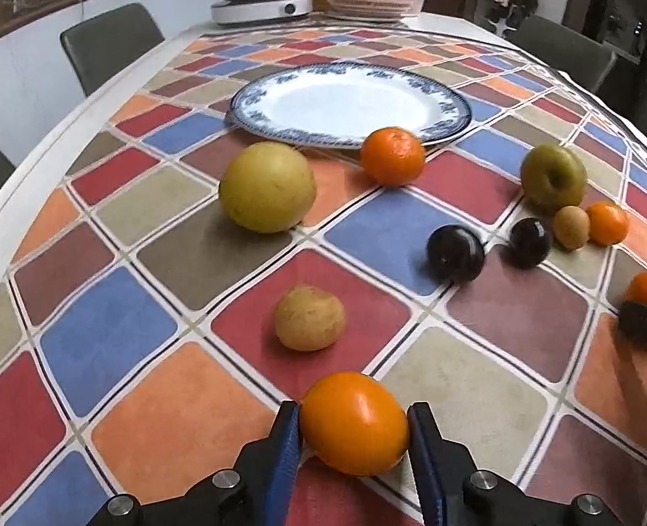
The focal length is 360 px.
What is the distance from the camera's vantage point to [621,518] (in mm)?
84

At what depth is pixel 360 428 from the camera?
93mm

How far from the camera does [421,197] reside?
0.727 feet

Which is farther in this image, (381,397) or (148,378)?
(148,378)

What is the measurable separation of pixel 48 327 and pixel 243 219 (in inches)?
5.05

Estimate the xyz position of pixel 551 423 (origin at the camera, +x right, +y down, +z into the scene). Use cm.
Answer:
(9.7, 6.5, 12.1)

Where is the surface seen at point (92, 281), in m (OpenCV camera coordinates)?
(-0.135, 0.005, 0.181)

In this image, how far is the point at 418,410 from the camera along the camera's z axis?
10.3 cm

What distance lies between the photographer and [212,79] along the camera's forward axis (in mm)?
406

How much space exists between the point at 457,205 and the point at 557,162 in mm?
75

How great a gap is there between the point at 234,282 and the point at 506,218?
6.65 inches

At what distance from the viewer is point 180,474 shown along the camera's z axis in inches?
4.42

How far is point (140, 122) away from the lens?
1.083 ft

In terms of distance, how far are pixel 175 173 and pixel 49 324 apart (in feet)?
0.453

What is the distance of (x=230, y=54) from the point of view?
50.7cm

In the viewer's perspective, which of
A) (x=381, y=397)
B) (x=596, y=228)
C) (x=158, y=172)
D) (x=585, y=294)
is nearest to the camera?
(x=381, y=397)

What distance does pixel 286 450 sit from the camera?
3.43 inches

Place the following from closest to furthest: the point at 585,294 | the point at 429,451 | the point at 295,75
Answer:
the point at 429,451, the point at 585,294, the point at 295,75

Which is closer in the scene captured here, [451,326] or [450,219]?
[451,326]

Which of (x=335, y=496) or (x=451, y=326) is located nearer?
(x=335, y=496)

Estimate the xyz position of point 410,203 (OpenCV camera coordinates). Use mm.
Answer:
(53, -38, 218)

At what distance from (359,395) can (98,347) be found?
132 mm

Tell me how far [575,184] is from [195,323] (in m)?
0.234
